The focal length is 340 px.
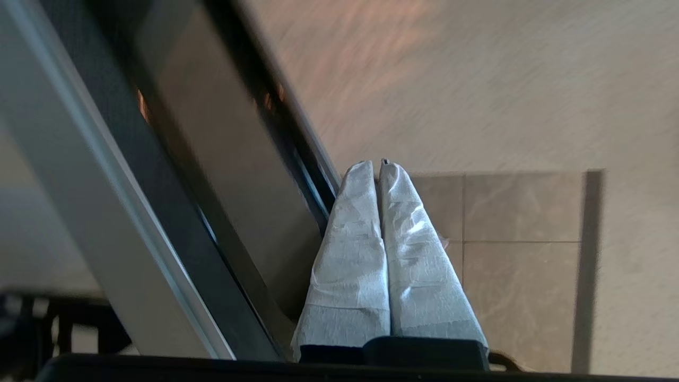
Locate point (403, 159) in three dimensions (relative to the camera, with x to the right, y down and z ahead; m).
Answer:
(0.067, -0.032, 0.362)

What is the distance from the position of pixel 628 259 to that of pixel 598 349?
112 millimetres

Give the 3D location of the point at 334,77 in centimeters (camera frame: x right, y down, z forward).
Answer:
(-0.6, -11.9, 35.9)

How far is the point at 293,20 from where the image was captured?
35.5cm

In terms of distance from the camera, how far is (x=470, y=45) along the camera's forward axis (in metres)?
0.33

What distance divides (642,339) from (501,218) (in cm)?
20.1

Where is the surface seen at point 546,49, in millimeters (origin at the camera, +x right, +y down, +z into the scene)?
(194, -133, 319)

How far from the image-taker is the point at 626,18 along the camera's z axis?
305 millimetres

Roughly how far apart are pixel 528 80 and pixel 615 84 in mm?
77

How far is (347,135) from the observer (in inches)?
14.50

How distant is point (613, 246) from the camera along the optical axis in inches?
13.59

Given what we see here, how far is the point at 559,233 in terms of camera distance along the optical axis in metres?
0.36

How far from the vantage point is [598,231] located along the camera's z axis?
0.34 metres

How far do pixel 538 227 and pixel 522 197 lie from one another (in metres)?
0.04

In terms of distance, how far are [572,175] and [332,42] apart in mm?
277

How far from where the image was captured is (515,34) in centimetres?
32.1

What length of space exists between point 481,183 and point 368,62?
0.560ft

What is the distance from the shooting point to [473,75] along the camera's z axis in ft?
1.09
